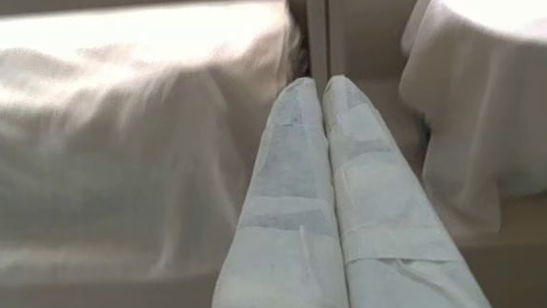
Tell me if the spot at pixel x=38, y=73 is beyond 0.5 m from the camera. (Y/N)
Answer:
Y
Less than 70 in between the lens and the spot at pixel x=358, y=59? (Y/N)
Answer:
Y
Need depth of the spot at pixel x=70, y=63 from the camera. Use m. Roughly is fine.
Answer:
That's 0.81 m.
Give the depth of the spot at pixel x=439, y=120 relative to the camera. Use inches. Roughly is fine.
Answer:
34 in from the camera.
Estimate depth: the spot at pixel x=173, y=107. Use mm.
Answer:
About 762 mm from the camera.
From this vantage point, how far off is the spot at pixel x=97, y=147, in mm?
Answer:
About 788 mm.
